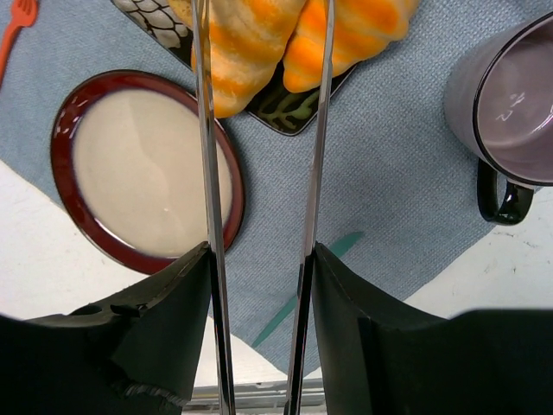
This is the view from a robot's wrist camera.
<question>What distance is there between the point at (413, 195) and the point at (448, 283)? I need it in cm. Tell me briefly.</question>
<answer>9.6 cm</answer>
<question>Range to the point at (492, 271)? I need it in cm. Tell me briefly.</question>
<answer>It's 30.0 cm away.</answer>
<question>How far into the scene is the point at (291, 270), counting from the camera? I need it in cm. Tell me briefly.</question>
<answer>33.7 cm or so.</answer>
